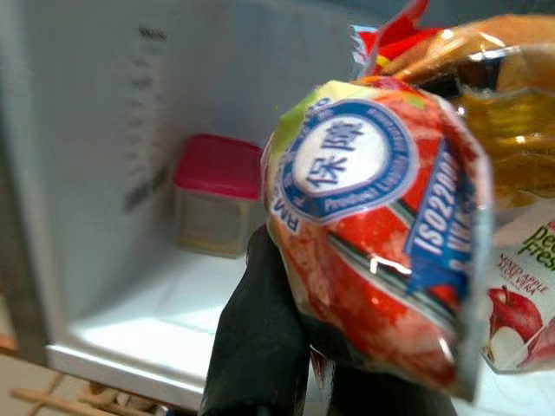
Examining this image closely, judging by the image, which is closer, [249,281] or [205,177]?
[249,281]

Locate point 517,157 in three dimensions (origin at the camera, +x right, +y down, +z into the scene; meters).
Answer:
(0.042, -0.008, 0.061)

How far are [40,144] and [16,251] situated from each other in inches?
2.53

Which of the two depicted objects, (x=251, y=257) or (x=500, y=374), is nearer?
(x=251, y=257)

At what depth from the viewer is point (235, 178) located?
267mm

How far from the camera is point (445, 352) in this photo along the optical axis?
0.056 m

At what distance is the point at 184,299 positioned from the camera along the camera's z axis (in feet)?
0.810

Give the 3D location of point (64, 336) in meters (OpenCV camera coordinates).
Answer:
(-0.123, 0.077, 0.202)

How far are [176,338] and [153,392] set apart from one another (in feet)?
0.104

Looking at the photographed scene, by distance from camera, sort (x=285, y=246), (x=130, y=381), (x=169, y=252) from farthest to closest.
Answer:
(x=169, y=252) > (x=130, y=381) > (x=285, y=246)

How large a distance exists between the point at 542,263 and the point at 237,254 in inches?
8.12

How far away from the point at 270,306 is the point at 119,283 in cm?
19.1

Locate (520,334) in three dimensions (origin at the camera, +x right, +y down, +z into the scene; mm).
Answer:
(165, 90, 238)

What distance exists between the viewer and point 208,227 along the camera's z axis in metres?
0.265

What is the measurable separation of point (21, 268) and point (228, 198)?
0.412ft

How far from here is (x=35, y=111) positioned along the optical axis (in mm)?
132

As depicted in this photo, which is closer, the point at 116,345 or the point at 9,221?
the point at 9,221

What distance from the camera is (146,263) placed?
0.810ft

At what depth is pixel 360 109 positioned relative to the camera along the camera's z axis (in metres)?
0.060

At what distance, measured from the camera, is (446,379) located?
56 millimetres

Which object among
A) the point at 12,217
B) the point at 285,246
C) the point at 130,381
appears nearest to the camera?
the point at 285,246

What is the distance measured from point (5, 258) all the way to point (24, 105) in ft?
0.282

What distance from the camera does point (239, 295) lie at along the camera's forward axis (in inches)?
2.55
